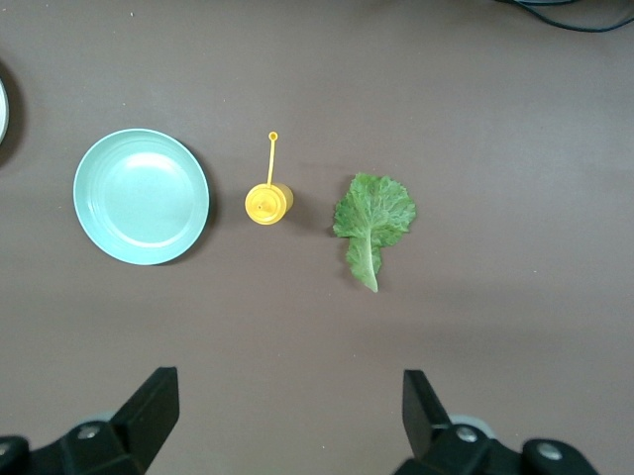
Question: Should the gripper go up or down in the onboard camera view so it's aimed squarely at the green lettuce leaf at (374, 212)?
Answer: up

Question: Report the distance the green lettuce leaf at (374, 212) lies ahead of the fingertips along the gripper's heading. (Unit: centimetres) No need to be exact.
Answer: 41

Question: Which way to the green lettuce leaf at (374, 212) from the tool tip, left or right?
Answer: right

